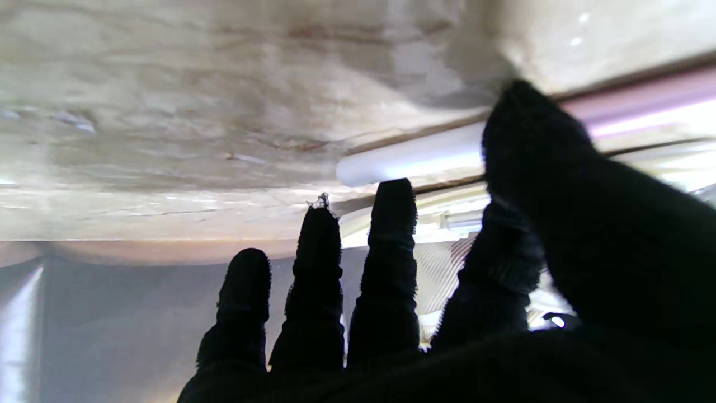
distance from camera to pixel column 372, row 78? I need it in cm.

6.8

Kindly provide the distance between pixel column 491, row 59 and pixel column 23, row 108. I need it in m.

0.109

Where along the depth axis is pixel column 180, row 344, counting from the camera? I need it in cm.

37.6

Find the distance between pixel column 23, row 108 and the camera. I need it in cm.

7.2

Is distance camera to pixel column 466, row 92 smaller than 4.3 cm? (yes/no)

No.

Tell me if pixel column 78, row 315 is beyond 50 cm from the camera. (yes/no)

No.

